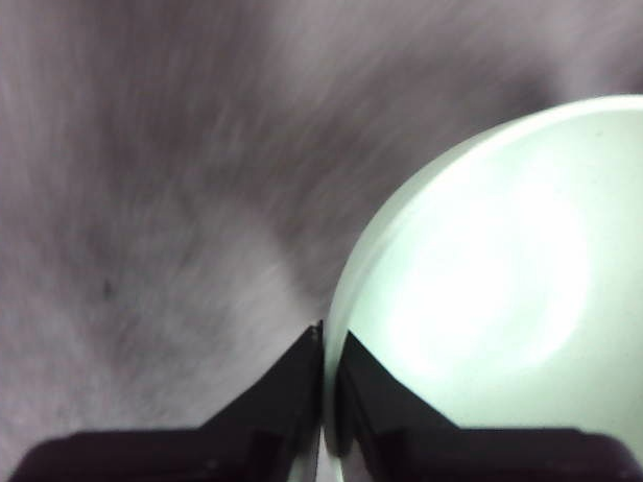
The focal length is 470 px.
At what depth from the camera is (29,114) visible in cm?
16.8

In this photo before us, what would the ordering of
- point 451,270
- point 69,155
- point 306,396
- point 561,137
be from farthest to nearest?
1. point 69,155
2. point 451,270
3. point 561,137
4. point 306,396

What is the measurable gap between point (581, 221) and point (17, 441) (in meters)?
0.209

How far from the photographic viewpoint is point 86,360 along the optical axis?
0.177m

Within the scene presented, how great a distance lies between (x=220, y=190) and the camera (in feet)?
0.600

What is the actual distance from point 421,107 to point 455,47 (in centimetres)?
2.9

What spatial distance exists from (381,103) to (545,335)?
10.7cm

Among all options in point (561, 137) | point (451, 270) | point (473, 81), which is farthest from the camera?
point (473, 81)

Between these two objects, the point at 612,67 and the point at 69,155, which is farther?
the point at 612,67

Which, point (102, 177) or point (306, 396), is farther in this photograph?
point (102, 177)

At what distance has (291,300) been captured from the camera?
191 mm

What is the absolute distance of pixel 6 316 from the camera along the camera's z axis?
0.561 feet

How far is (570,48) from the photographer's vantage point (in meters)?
0.208

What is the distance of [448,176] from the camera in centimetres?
10.2

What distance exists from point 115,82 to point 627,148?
0.551 feet

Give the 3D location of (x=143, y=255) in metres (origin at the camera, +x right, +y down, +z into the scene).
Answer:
(-0.067, 0.005, 0.179)

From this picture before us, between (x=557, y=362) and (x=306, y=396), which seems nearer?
(x=306, y=396)

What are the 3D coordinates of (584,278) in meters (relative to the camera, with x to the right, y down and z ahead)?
(0.087, 0.012, 0.157)

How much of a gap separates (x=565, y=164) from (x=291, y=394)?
0.335 ft

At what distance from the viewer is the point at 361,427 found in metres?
0.082

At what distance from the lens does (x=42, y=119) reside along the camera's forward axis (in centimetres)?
16.9

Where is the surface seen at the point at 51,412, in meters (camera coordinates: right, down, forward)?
(-0.099, 0.063, 0.175)

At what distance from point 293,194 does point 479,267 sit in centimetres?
7.7
